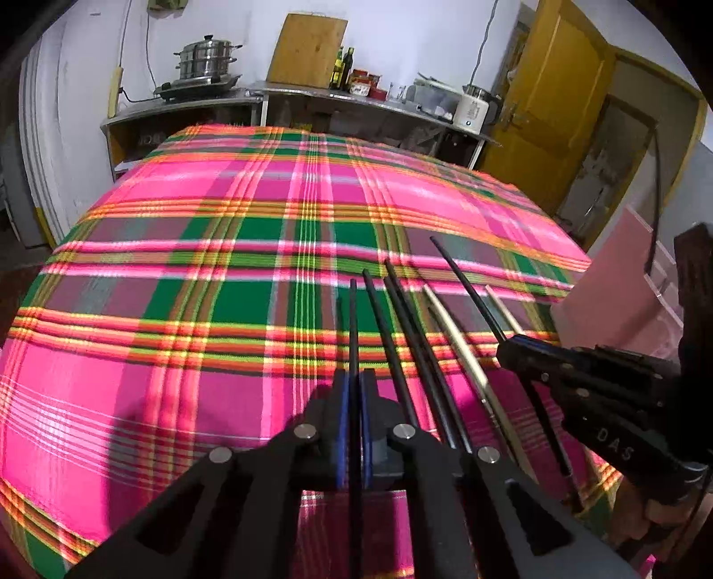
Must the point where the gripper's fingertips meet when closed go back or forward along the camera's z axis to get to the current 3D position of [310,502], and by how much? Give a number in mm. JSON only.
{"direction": "back", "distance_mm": 33}

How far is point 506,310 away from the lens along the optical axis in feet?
0.660

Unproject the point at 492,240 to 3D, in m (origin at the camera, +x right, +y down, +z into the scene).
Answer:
(0.161, -0.076, 0.280)

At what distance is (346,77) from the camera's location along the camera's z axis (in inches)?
40.97

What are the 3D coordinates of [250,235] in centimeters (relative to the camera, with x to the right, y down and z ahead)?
(-7.9, -5.5, 19.8)

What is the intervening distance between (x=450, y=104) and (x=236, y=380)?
4.987 ft

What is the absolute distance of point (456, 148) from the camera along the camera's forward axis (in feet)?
4.350

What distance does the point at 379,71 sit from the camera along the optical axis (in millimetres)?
1057

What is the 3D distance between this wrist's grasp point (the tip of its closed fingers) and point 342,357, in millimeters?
21

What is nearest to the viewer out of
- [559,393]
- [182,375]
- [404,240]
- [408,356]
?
[559,393]

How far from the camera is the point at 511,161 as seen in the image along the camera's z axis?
1.220 metres

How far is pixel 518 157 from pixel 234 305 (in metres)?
1.710

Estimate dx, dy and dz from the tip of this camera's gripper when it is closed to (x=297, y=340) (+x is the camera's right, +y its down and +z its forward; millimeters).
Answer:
(-30, -16, 19)

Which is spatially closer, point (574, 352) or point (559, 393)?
point (559, 393)

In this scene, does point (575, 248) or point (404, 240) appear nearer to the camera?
point (404, 240)

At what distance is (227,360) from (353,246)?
5.06 inches

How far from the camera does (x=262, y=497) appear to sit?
0.173 feet

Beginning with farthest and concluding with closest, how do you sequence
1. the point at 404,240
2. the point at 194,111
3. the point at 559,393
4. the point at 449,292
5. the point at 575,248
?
the point at 194,111
the point at 575,248
the point at 404,240
the point at 449,292
the point at 559,393

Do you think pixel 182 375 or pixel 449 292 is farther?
pixel 449 292

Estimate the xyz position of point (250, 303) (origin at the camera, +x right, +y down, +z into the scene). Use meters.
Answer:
(-0.062, -0.002, 0.158)

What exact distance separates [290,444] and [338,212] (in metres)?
0.209

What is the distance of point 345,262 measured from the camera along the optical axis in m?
0.199

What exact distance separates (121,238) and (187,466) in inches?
7.59

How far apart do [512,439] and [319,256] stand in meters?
0.181

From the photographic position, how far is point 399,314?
0.585ft

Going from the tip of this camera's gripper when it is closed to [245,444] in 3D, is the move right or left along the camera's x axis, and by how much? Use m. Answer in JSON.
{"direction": "left", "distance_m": 0.049}

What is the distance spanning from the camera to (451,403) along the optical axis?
14.1 centimetres
